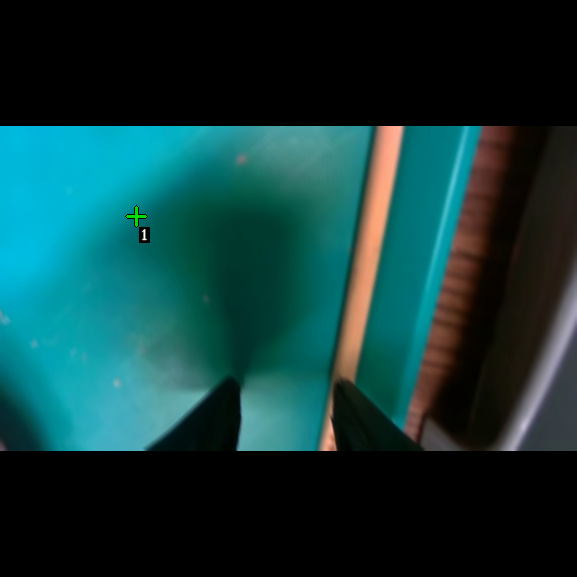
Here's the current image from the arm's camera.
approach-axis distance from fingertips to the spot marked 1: 15 millimetres
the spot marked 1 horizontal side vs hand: left
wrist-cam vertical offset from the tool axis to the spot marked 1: up: 54 millimetres
